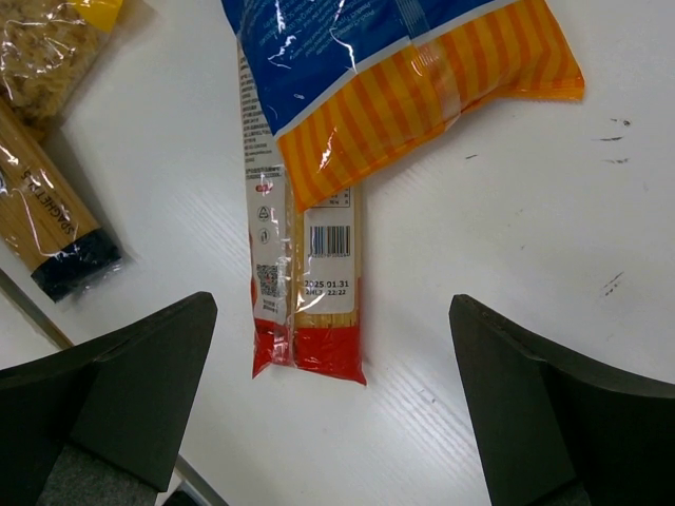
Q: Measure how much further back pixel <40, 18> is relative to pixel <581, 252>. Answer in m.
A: 0.047m
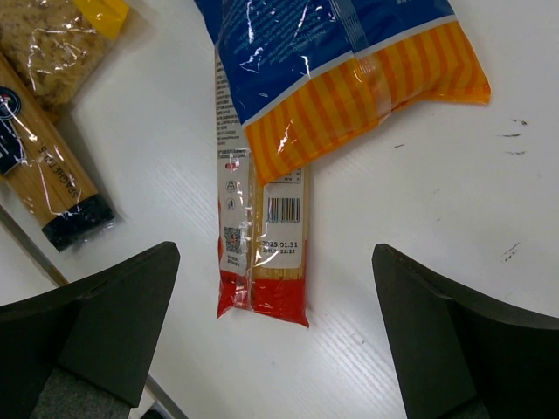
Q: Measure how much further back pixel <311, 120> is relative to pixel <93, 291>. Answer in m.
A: 0.149m
